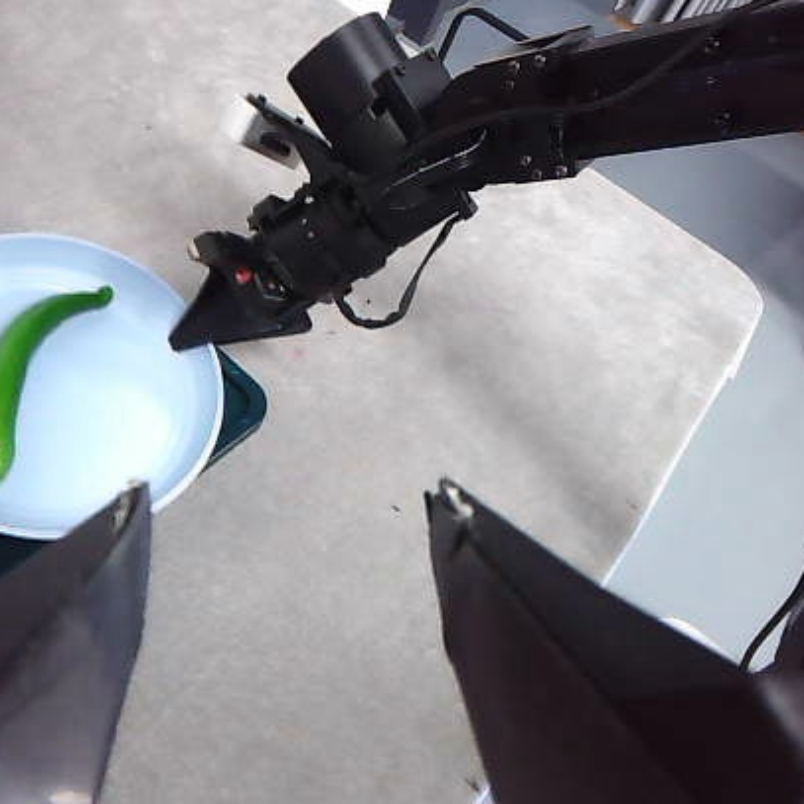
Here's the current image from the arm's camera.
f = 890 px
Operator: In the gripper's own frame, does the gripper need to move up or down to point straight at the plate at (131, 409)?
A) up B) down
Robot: B
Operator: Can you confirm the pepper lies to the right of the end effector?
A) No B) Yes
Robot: A
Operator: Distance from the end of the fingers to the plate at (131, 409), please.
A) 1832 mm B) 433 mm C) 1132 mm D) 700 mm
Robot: B
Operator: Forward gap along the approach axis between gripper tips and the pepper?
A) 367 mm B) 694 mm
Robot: A
